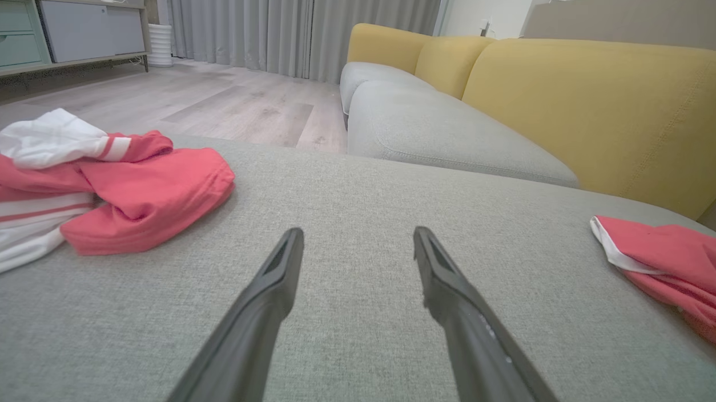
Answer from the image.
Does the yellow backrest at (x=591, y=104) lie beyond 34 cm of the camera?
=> yes
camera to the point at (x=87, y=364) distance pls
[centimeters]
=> 13.0 cm
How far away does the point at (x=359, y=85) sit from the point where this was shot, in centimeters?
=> 153.2 cm
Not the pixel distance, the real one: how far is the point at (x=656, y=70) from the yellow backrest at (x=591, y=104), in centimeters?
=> 15.7 cm
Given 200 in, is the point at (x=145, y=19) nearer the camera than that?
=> yes
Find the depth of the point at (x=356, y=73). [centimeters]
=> 187.6 cm
